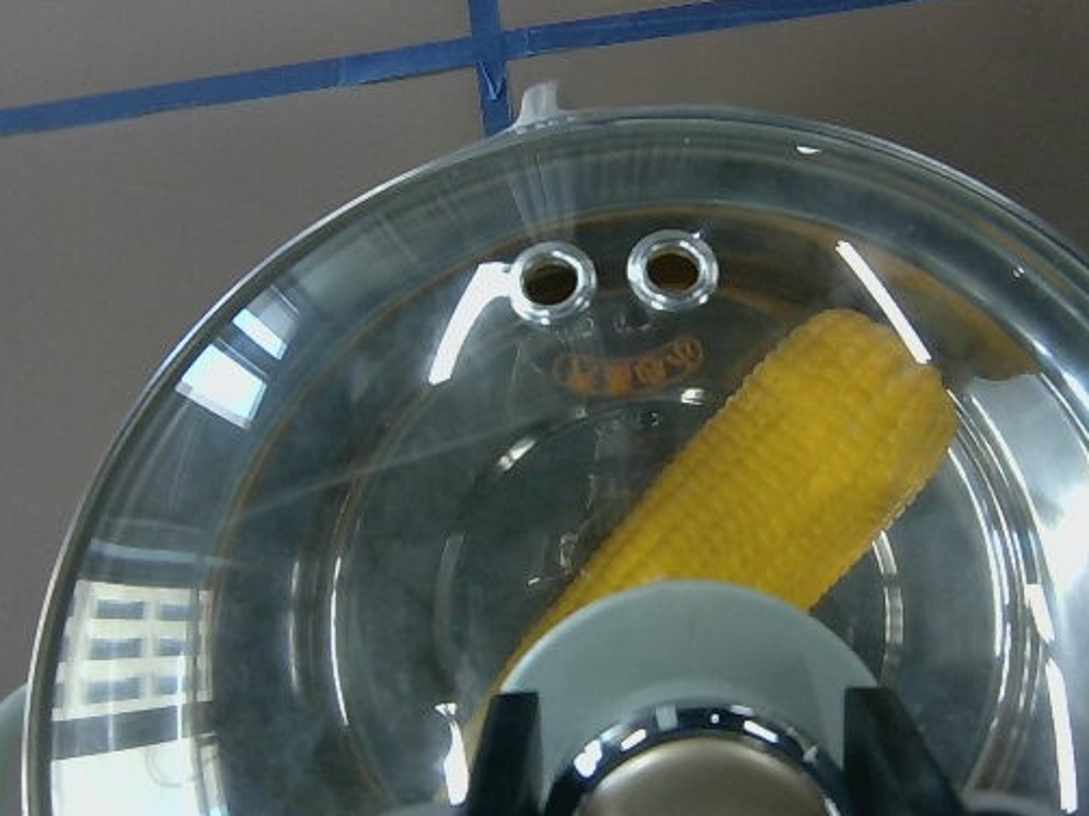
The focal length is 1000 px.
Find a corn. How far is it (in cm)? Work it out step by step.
Position in the image: (786, 481)
Endpoints: (665, 467), (815, 601)
Apparent span = √((815 - 665)² + (601 - 467)²) = 201 px
Actual span ≈ 4.9 cm
Distance from the camera = focal length × actual span / apparent span = 1000 × 4.9 / 201 = 24.4 cm
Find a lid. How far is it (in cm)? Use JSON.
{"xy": [353, 505], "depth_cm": 26.1}
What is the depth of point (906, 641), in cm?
27.7
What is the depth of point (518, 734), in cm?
14.0
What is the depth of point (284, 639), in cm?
24.6
